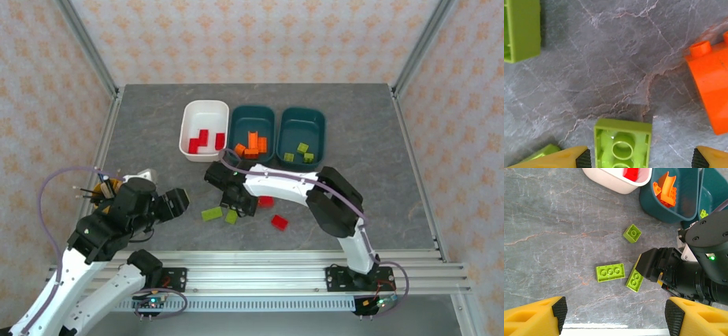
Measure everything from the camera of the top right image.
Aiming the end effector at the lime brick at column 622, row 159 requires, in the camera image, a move down.
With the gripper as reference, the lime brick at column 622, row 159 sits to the left.
